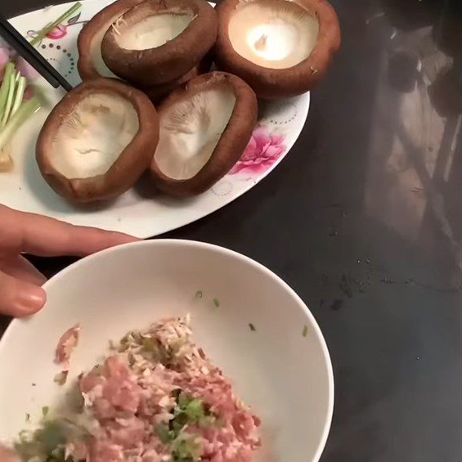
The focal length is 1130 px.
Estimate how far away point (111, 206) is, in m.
0.651
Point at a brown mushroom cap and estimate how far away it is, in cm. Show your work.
Position in the image: (203, 132)
Edge pixels: (167, 192), (235, 78)
Size in the image = sqrt((235 - 167)^2 + (192 - 78)^2) = 133 px
Actual size: about 7.6 cm
Distance = focal length * actual size / size in the image = 1130 * 7.6 / 133 = 64.6 cm
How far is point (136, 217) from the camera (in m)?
0.643
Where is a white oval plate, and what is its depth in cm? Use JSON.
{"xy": [133, 203], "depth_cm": 65.2}
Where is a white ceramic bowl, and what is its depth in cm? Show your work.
Position in the image: (226, 338)
Edge pixels: (7, 331), (331, 387)
Size in the image = sqrt((331 - 7)^2 + (387 - 331)^2) = 329 px
Actual size: about 16.7 cm
Distance = focal length * actual size / size in the image = 1130 * 16.7 / 329 = 57.4 cm
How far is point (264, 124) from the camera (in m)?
0.671
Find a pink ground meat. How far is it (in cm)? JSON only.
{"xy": [155, 454], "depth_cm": 54.1}
